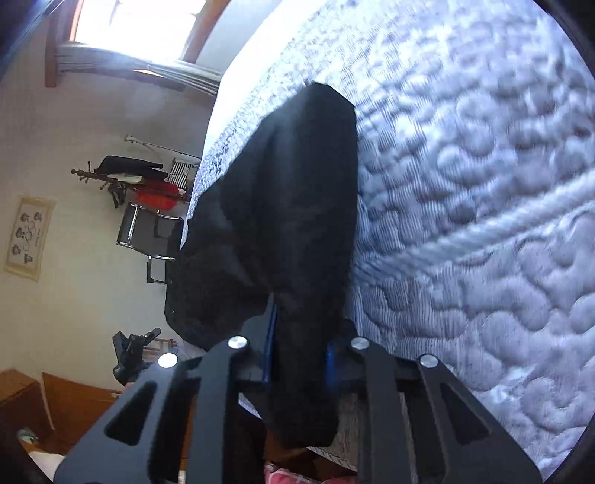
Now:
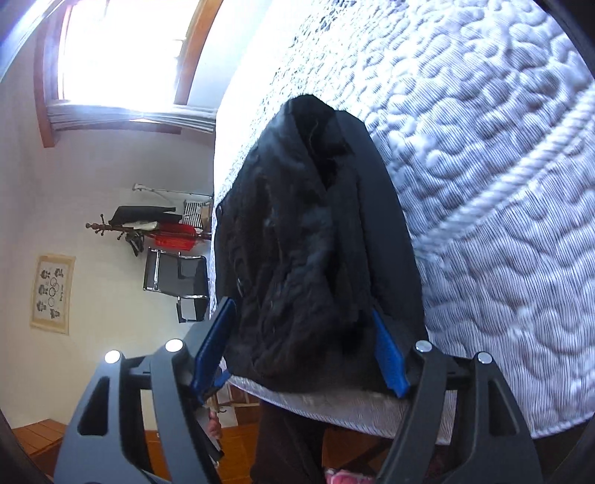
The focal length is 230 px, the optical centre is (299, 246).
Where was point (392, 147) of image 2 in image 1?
[397, 132]
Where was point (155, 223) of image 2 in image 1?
[140, 178]
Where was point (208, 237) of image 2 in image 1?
[190, 199]
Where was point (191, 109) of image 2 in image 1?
[198, 68]
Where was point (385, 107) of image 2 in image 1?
[399, 85]
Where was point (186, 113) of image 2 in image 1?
[193, 72]
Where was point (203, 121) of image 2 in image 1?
[208, 82]
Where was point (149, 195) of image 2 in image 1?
[139, 148]
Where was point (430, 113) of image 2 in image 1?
[455, 102]
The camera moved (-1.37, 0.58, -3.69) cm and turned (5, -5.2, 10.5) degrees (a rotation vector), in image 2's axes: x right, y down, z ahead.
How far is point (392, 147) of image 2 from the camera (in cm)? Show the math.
In image 1: (397, 132)
Lens distortion: too large to triangulate
Estimated depth ≈ 16.4 cm
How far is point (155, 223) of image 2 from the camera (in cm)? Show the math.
In image 1: (140, 178)
Lens distortion: too large to triangulate
Estimated depth ≈ 198.2 cm
